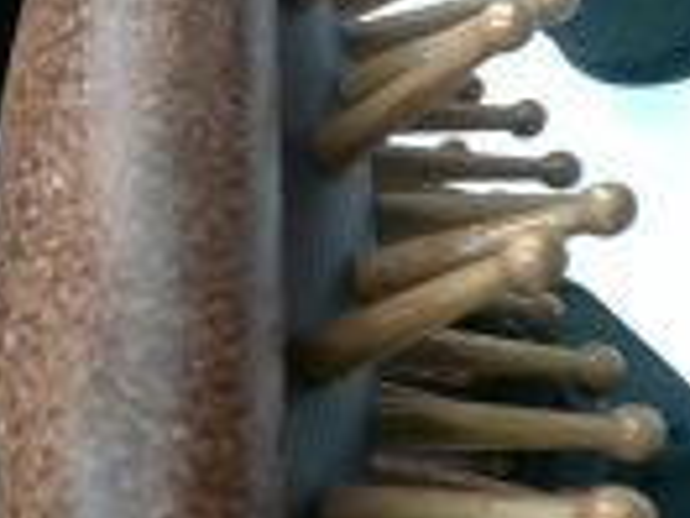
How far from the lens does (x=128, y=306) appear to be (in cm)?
5.8

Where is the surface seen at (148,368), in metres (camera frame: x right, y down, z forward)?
(-0.010, 0.006, 0.057)

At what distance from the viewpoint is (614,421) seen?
81mm

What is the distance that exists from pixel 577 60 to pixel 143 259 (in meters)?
0.25

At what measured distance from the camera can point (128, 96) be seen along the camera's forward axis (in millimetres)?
61

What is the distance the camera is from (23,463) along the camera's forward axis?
0.06 meters

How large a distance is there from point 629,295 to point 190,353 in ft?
0.71

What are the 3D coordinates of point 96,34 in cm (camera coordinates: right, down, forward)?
(-1.4, -1.3, 6.2)

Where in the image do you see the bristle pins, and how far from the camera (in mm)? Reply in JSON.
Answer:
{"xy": [467, 436], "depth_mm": 83}

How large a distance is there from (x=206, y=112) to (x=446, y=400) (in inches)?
1.31

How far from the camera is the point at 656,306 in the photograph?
0.846ft

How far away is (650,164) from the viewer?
27.4cm

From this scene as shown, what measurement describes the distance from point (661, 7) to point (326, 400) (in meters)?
0.21

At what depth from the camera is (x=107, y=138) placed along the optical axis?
2.37 inches

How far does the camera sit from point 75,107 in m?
0.06
